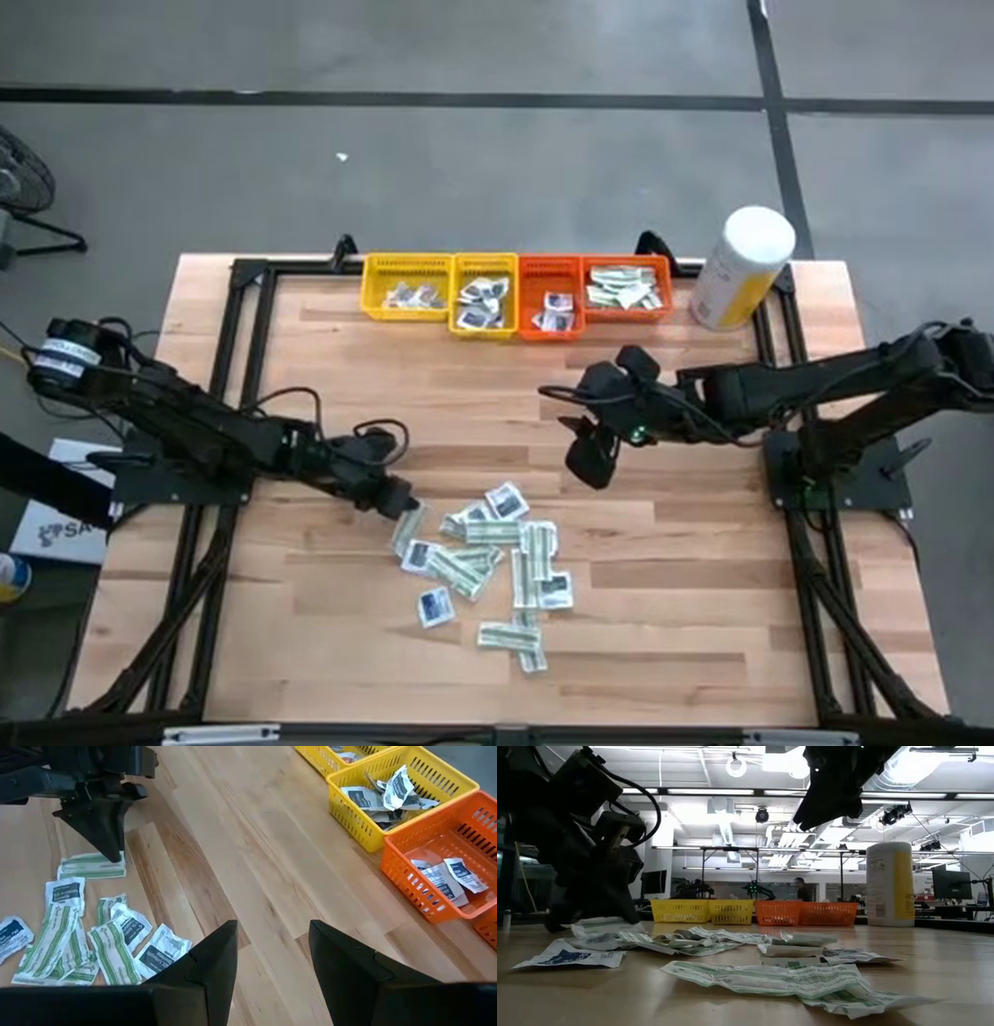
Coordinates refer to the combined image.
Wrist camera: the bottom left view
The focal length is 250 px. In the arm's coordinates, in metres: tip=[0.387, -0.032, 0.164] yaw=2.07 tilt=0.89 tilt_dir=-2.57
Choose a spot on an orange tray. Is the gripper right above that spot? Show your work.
Orange tray: at (420, 880)
Going straight down, the gripper lands at: (277, 989)
Error right in the picture: about 0.151 m
Error up in the picture: about 0.094 m
Picture right, in the arm's axes = (cos(yaw), sin(yaw)) = (cos(2.07), sin(2.07)) = (-0.479, 0.878)
Picture up, in the arm's axes = (-sin(yaw), cos(yaw)) = (-0.878, -0.479)
Move = error right * picture right + error up * picture up = 0.151 * (-0.479, 0.878) + 0.094 * (-0.878, -0.479) = (-0.155, 0.088) m
New position = tip + move = (0.387, -0.032) + (-0.155, 0.088) = (0.232, 0.056) m
Length of the move = sqrt((-0.155)^2 + 0.088^2) = 0.178 m
Lined up (within 0.02 m)? 0.178 >= 0.02, so no
